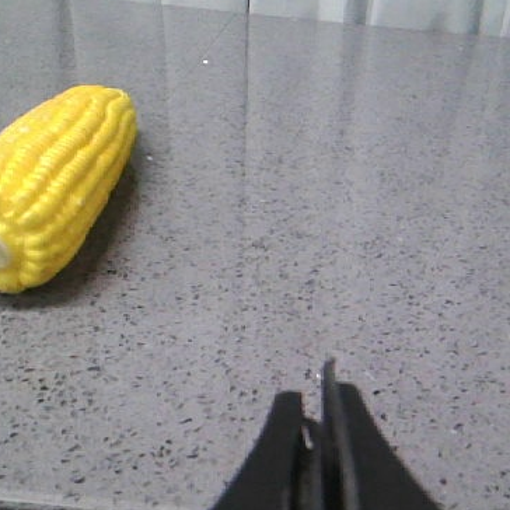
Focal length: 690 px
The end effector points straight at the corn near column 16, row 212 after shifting 10.2 centimeters to the left and 0.1 centimeters up.
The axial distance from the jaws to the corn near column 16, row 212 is 12.7 centimeters.
